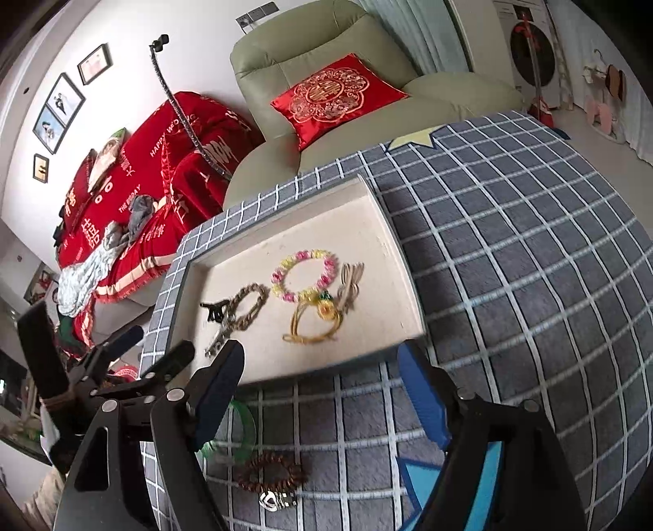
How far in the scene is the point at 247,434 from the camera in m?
0.20

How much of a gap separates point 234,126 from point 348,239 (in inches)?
51.24

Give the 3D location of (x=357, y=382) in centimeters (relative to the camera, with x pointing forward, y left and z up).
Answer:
(18.4, -2.9, -8.1)

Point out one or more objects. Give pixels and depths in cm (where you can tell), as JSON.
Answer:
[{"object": "beige bow clip", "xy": [351, 286], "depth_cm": 23.3}, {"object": "tray", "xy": [381, 300], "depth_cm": 21.2}, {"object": "brown bead bracelet", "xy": [272, 476]}]

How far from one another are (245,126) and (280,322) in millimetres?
1434

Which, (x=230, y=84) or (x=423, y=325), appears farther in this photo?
(x=230, y=84)

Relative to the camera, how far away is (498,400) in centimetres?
12.5

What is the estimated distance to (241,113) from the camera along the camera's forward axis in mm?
1291

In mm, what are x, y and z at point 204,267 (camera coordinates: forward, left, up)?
(369, 183, 18)

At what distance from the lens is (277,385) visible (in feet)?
0.66

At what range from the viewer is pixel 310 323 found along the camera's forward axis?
0.23 meters

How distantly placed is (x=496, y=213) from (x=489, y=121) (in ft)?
0.75

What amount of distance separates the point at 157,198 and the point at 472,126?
1.69 meters

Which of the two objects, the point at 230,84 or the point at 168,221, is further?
the point at 230,84

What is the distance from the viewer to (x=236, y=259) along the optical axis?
34.7cm

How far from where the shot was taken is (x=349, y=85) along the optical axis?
0.68 meters

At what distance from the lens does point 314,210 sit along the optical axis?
1.019 ft

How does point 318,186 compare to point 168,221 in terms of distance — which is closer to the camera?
point 318,186
